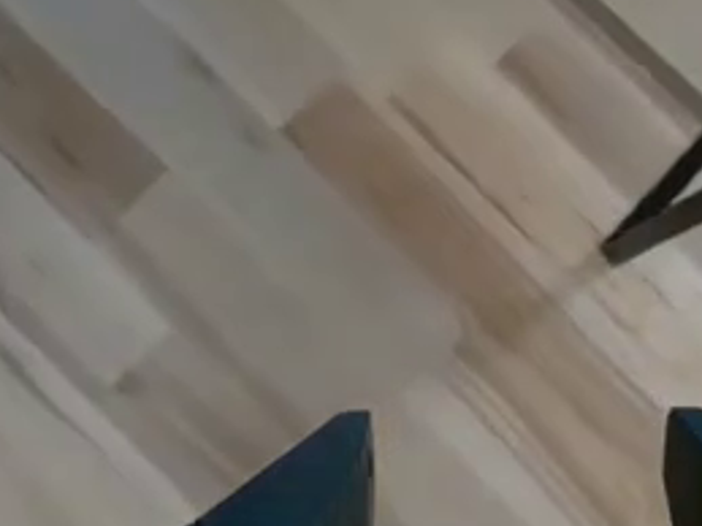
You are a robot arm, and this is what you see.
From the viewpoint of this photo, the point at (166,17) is 15.4 inches away.
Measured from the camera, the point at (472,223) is 15.1 inches away.
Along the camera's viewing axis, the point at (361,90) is 15.4 inches out.
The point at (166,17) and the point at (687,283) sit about 10.1 inches from each other.
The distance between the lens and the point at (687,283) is 15.2 inches.
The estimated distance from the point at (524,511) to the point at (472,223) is 5.0 inches.
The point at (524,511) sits 14.4 inches from the camera.
